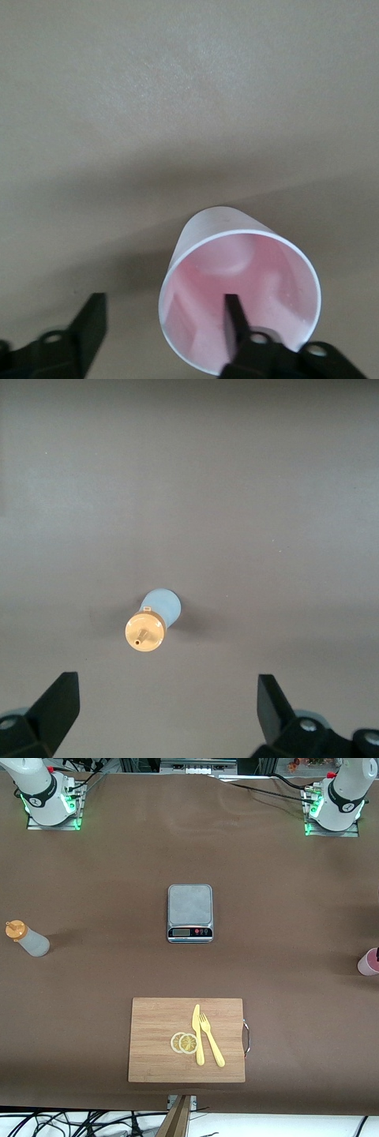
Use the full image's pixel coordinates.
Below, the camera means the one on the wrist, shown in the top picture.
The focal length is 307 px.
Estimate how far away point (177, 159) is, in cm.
20.6
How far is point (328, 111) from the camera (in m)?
0.20
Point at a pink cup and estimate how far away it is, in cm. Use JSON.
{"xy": [237, 265], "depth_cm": 21.7}
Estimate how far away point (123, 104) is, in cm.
19.8
